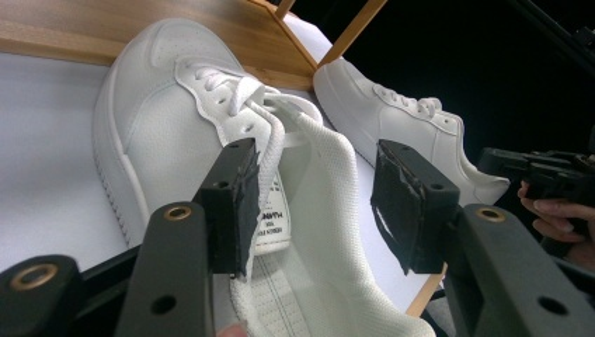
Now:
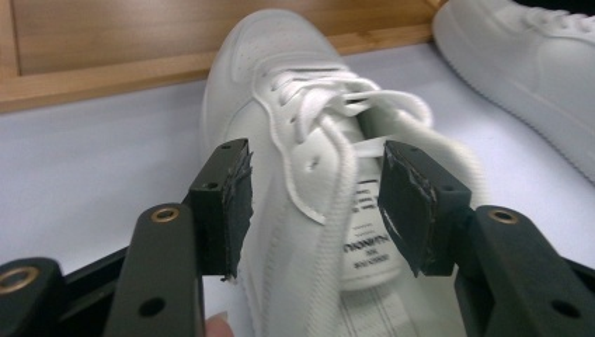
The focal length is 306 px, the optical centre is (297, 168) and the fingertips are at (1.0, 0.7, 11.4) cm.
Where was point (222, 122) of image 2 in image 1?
[137, 99]
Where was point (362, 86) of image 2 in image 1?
[271, 90]
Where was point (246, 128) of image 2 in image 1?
[166, 106]
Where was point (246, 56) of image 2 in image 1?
[166, 50]
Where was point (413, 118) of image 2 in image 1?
[312, 119]
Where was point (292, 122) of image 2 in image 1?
[221, 103]
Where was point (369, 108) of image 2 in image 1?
[277, 109]
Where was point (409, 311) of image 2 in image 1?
[291, 282]
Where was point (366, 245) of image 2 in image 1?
[266, 217]
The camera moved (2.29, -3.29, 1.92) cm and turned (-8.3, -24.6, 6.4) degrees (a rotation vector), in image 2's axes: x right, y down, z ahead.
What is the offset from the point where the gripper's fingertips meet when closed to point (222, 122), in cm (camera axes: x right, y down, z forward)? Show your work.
Same point in image 1: (137, 99)
Lens distortion: small
Corrected for the turn = (137, 99) rotated by (8.3, 24.6, -6.4) degrees = (270, 72)
Parallax in y = 72 - 122 = -50 px
Pixels from centre = 72 - 168 = -96 px
Depth = (focal length * move down - pixels from centre * move ahead) / parallax = (306 * (-3.29) - (-96) * 1.92) / (-50) = (-1006.74 - (-184.32)) / (-50) = -822.42 / (-50) = 16.4 cm
Right of the camera = (x - centre x) * depth / focal length = (222 - 297) * 16.4 / 306 = -4.0 cm
Down from the camera = (y - centre y) * depth / focal length = (122 - 168) * 16.4 / 306 = -2.5 cm
From the fingertips = (right, down, depth) - fingertips = (-4.0, -2.5, 16.4) - (1.0, 0.7, 11.4) = (-5.0, -3.2, 5.0) cm
Between the fingers? no
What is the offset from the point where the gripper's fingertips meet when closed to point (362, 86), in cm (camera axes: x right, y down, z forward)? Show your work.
Same point in image 1: (271, 90)
Lens distortion: small
Corrected for the turn = (271, 90) rotated by (8.3, 24.6, -6.4) degrees = (396, 30)
Parallax in y = 30 - 86 = -56 px
Pixels from centre = 30 - 168 = -138 px
Depth = (focal length * move down - pixels from centre * move ahead) / parallax = (306 * (-3.29) - (-138) * 1.92) / (-56) = (-1006.74 - (-264.96)) / (-56) = -741.78 / (-56) = 13.2 cm
Right of the camera = (x - centre x) * depth / focal length = (362 - 297) * 13.2 / 306 = 2.8 cm
Down from the camera = (y - centre y) * depth / focal length = (86 - 168) * 13.2 / 306 = -3.5 cm
From the fingertips = (right, down, depth) - fingertips = (2.8, -3.5, 13.2) - (1.0, 0.7, 11.4) = (1.8, -4.2, 1.8) cm
Between the fingers? no
